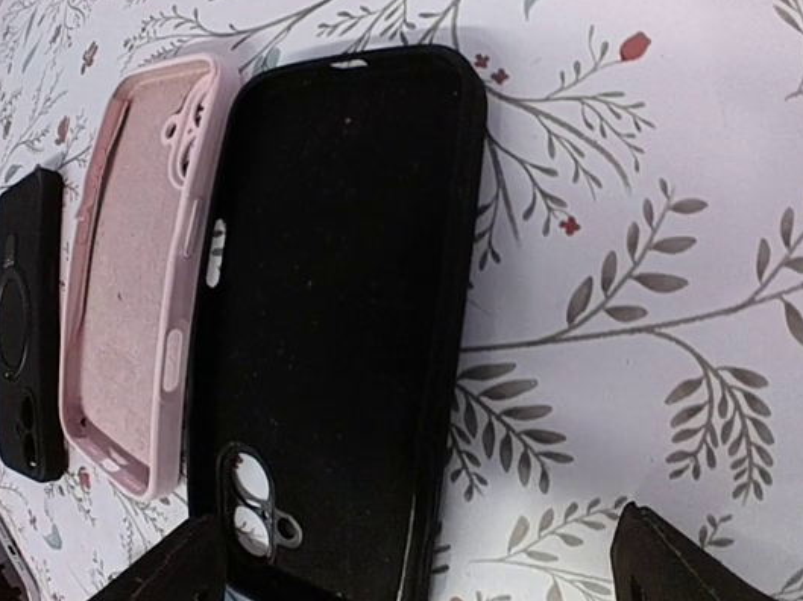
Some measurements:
> Suppose the fingertips of the gripper sit at the origin. Along the camera axes, x right, y down, z forward, where is the phone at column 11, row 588, in inches?
(-10.2, 5.7, 5.1)
